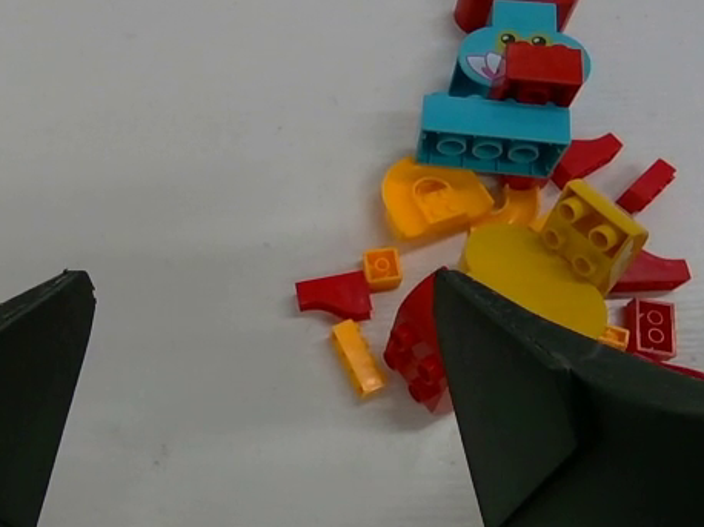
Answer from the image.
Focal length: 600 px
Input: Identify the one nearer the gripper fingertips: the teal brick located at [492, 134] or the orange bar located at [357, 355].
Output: orange bar
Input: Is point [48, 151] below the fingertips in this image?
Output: no
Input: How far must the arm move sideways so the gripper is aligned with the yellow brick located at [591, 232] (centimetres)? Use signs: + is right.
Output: 12
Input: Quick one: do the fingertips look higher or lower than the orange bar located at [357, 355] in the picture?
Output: higher
